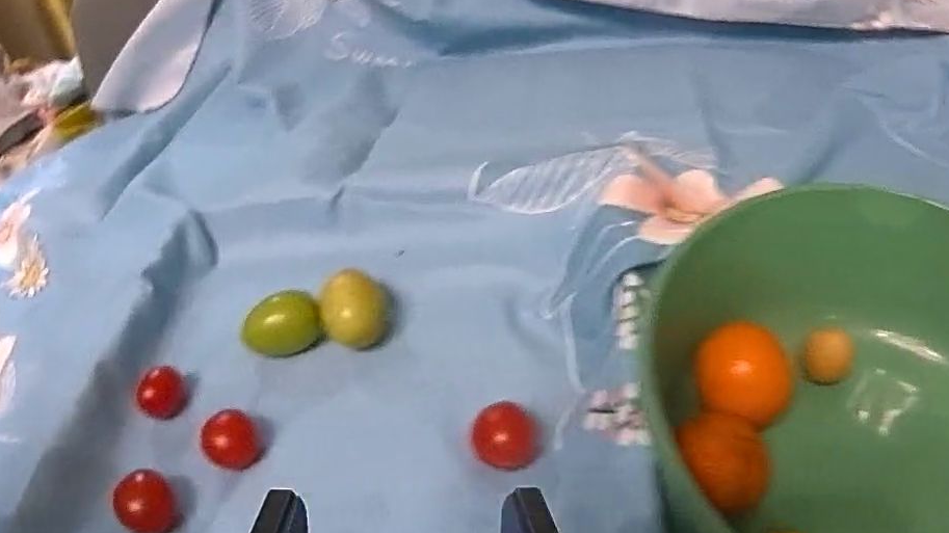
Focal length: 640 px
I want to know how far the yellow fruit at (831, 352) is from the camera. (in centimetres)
23.2
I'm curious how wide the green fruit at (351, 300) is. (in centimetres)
3.5
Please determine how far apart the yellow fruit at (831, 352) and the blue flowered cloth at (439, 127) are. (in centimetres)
32.4
